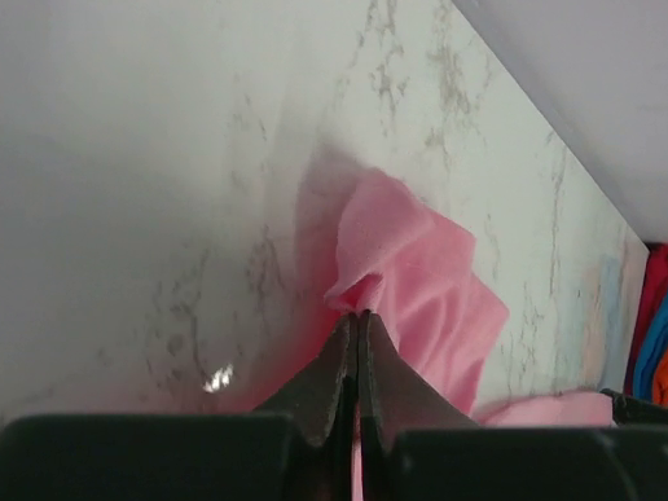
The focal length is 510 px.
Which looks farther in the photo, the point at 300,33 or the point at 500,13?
the point at 500,13

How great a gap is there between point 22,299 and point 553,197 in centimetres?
30.6

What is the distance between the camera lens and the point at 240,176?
0.132 meters

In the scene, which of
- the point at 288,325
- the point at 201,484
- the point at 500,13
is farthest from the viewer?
the point at 500,13

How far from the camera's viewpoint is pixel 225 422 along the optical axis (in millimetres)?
34

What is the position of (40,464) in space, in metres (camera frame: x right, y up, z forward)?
(-0.018, -0.013, 0.032)

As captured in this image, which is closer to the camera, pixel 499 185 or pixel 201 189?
pixel 201 189

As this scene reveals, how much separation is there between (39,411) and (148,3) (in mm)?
86

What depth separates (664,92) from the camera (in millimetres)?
251

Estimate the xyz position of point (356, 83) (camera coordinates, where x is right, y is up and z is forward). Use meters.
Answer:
(0.007, 0.053, 0.162)

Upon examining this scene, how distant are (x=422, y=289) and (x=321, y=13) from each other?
0.325ft

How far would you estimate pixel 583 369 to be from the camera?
453mm

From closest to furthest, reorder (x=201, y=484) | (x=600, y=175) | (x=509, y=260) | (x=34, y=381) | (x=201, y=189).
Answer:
1. (x=201, y=484)
2. (x=34, y=381)
3. (x=201, y=189)
4. (x=509, y=260)
5. (x=600, y=175)

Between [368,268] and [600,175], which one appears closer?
[368,268]

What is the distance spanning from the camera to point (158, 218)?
4.58 inches

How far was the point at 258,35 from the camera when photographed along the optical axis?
5.15 inches

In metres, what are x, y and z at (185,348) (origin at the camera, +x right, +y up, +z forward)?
(-0.036, -0.024, 0.126)

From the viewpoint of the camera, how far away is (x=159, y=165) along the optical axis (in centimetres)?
11.5

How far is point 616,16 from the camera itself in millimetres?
199

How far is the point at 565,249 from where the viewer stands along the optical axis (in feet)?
1.180

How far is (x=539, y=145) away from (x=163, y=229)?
0.244m

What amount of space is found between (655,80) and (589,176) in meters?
0.147

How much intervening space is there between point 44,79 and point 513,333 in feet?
0.888
